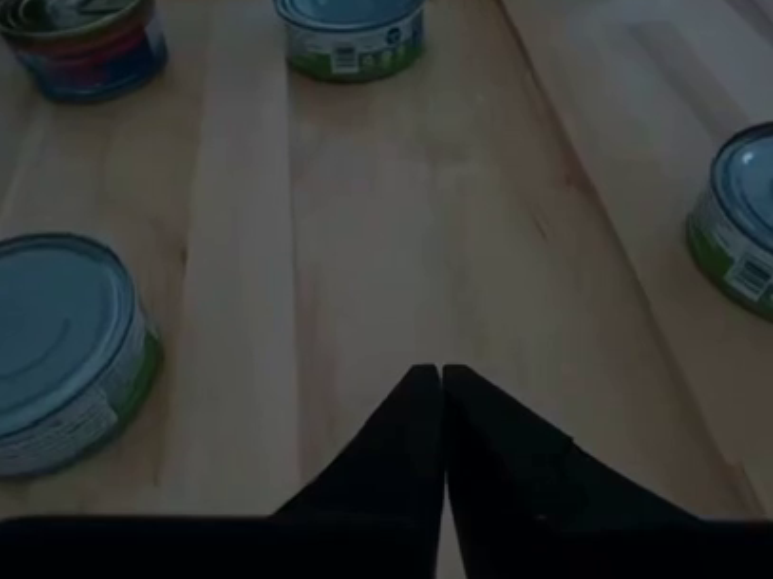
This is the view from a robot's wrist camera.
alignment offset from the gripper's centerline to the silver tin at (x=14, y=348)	13 cm left, 4 cm down
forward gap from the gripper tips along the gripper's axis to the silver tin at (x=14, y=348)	9 cm
